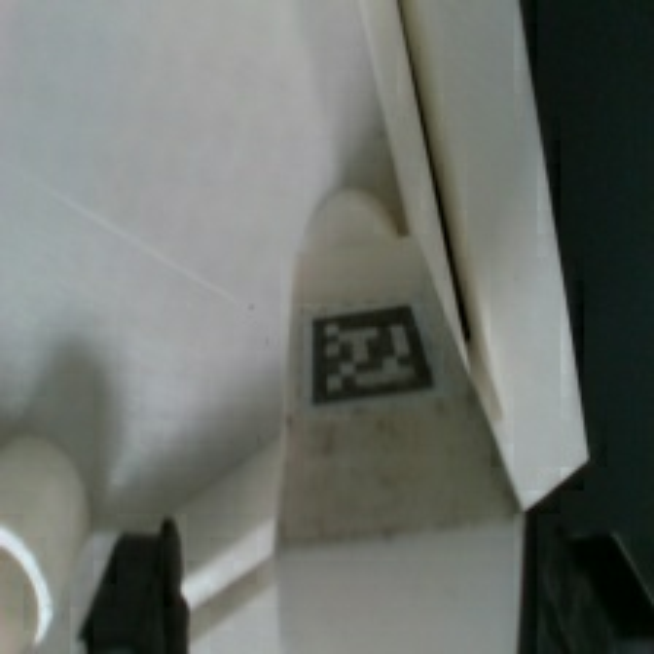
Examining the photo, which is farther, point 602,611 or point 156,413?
point 156,413

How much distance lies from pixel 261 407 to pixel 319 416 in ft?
0.26

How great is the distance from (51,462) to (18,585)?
2.3 cm

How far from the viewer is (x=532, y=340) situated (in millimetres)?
118

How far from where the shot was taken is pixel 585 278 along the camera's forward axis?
0.15m

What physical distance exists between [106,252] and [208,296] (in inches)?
1.17

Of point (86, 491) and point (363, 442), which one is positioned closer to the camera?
point (363, 442)

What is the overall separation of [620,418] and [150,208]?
0.514ft

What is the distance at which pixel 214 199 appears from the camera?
0.433 feet

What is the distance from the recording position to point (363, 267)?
107mm

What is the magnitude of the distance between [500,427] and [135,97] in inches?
4.33

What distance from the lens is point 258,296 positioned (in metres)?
0.14

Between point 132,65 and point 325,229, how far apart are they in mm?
57

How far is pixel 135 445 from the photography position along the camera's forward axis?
0.489 feet

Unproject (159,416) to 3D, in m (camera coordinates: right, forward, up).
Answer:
(-0.055, 0.147, -0.017)

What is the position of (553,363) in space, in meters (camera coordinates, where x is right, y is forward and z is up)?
(0.057, 0.120, -0.006)

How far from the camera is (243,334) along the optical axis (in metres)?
0.14

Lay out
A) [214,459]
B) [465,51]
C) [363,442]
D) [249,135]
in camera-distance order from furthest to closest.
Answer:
[214,459] → [249,135] → [465,51] → [363,442]

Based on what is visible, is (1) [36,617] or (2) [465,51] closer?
(2) [465,51]

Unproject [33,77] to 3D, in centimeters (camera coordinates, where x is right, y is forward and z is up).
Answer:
(-7.9, 12.3, 3.7)

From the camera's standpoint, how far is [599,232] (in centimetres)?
14.2

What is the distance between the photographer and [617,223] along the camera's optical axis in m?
0.14

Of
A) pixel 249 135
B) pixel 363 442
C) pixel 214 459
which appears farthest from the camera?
pixel 214 459
